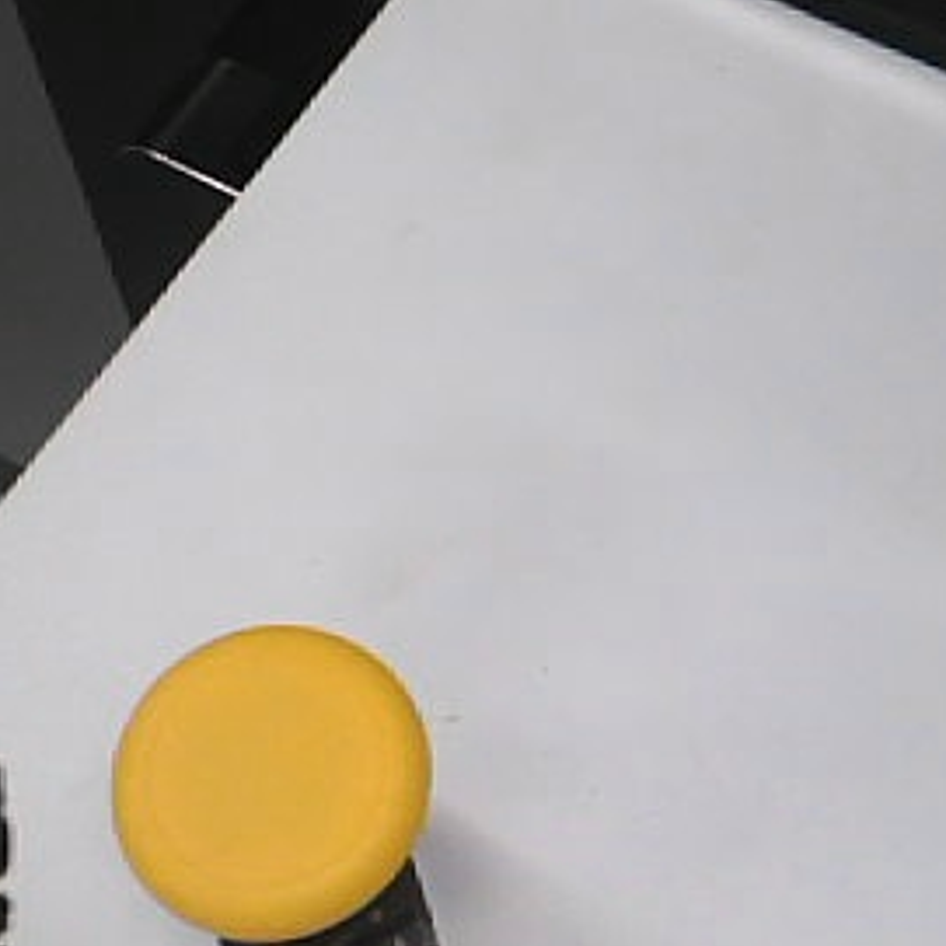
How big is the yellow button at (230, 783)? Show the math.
True size ~ 3.7 cm
Endpoints: (116, 783), (427, 783)
Size in pixels = 427 - 116 = 311 px
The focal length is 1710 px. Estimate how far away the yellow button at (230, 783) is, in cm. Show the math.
Distance = focal length * true size / size in pixels = 1710 * 3.7 / 311 = 20.3 cm
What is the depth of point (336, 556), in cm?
30.4
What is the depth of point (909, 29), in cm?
38.1
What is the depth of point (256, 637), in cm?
21.6
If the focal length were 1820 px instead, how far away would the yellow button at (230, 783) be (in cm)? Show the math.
Distance = focal length * true size / size in pixels = 1820 * 3.7 / 311 = 21.7 cm
